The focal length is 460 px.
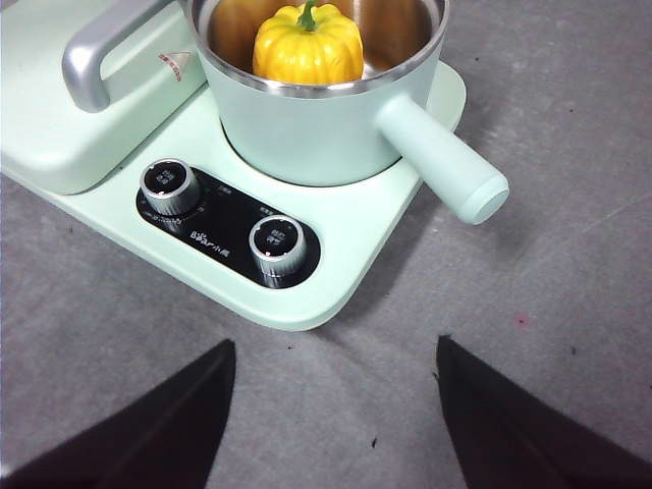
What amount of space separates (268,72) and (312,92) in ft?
0.311

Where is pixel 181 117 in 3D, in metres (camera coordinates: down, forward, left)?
(-0.094, 0.346, 0.114)

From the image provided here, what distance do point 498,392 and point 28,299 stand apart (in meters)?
0.353

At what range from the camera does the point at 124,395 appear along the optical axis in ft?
0.985

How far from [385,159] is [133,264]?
204 mm

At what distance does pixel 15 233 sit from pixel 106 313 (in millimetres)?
110

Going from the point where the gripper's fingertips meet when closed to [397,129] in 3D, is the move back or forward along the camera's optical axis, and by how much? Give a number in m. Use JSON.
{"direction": "forward", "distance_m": 0.137}

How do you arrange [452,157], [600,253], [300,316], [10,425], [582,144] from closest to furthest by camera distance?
[452,157] < [300,316] < [10,425] < [600,253] < [582,144]

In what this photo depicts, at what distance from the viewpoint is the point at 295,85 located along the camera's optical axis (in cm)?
24.1

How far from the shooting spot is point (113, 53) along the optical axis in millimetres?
324

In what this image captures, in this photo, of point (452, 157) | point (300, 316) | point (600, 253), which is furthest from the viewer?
point (600, 253)

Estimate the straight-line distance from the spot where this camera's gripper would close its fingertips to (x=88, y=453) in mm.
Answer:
65

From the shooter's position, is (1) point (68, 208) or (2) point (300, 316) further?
(1) point (68, 208)

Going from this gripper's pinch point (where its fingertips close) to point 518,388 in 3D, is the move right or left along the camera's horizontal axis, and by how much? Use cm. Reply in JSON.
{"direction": "right", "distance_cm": 3.6}

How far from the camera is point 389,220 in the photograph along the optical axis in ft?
0.988

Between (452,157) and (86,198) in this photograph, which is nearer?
(452,157)

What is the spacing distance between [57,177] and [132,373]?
137 millimetres

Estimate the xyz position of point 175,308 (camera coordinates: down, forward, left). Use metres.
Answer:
(0.047, 0.330, 0.114)

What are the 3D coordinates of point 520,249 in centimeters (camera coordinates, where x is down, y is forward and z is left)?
(0.5, 35.2, -14.2)

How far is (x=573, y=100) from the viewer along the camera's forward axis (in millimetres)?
430

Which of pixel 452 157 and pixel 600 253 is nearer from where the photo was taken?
pixel 452 157

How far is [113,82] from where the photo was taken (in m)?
0.313

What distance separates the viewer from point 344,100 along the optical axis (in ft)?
0.811

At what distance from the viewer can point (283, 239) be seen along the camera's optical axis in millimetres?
273

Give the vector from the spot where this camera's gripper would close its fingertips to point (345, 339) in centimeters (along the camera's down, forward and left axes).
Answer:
(3.8, 19.5, -0.7)

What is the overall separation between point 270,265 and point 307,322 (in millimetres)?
40

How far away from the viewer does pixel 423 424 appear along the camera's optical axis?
0.953ft
